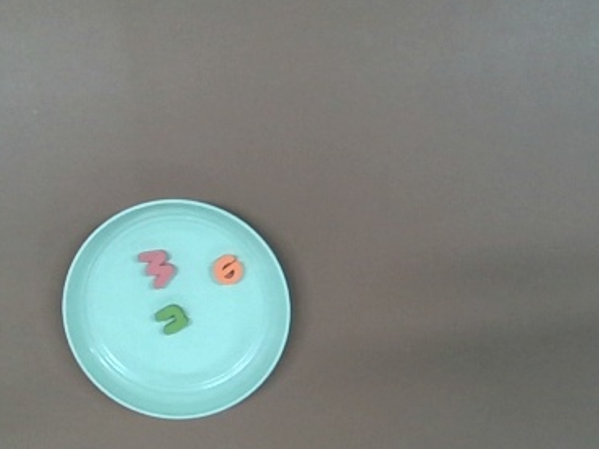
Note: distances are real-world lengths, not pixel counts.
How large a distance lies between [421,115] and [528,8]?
0.120 metres

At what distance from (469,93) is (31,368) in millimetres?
461

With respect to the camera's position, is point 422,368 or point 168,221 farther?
point 422,368

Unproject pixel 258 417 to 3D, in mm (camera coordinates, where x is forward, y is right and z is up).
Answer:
(580, -38, -181)

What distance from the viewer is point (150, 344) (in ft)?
1.825

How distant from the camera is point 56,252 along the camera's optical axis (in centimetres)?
54.2

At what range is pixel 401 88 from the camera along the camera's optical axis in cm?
54.9

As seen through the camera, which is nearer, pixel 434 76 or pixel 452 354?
pixel 434 76

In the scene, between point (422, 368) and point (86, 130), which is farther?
point (422, 368)

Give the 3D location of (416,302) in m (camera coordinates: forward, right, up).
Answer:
(0.576, 0.103, -0.070)

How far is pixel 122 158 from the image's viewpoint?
536 millimetres

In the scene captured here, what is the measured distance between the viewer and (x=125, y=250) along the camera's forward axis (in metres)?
0.541

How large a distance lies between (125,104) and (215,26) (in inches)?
3.92

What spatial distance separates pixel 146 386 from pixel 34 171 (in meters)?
0.219

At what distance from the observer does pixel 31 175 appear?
1.742 ft

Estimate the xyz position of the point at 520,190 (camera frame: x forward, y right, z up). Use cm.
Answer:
(57.0, 18.8, 2.9)

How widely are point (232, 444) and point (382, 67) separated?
1.202ft

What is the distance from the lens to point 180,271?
21.62 inches

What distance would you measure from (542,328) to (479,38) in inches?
10.27

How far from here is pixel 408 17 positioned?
21.29 inches

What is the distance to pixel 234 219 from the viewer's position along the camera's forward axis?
1.745 feet
